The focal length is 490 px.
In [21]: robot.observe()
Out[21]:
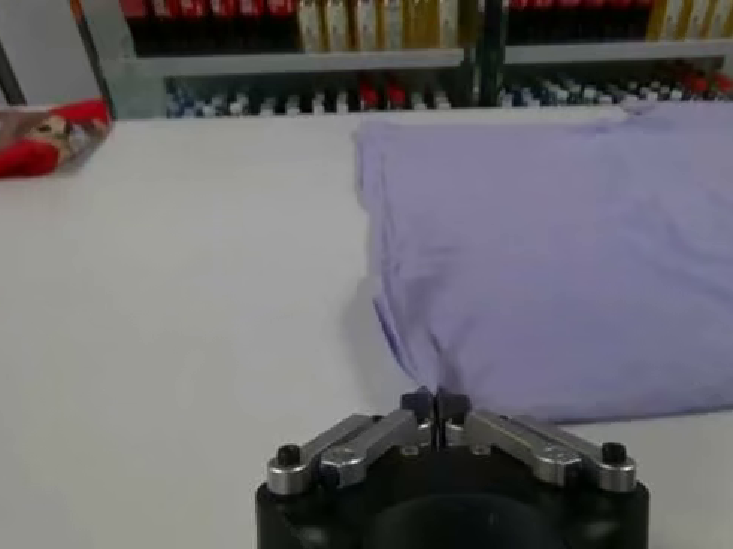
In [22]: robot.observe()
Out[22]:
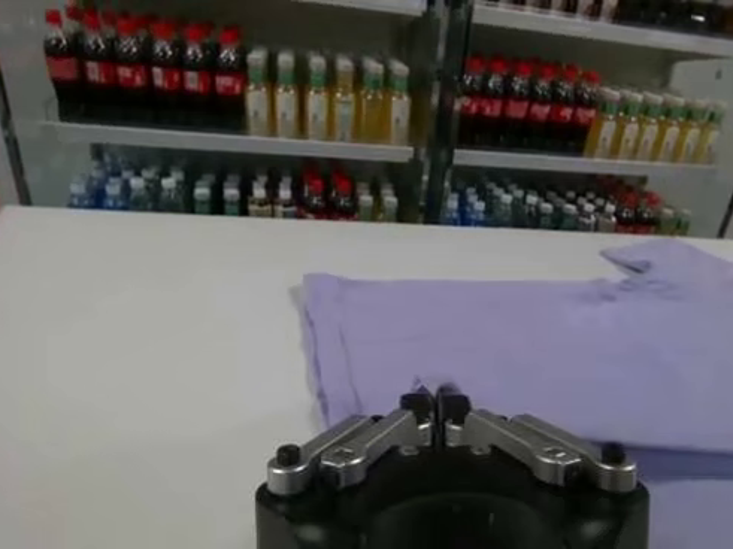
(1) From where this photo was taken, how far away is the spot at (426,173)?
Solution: about 49.1 in
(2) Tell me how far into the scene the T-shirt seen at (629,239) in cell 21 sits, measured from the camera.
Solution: about 13.7 in
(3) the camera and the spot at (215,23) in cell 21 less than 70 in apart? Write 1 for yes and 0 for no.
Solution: 1
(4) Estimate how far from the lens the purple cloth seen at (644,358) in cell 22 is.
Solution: about 14.0 in
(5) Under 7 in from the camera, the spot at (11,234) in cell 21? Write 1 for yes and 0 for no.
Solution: 0
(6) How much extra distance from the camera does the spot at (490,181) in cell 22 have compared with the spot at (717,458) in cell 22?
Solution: about 51.8 in
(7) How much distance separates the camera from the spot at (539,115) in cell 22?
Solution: about 52.4 in
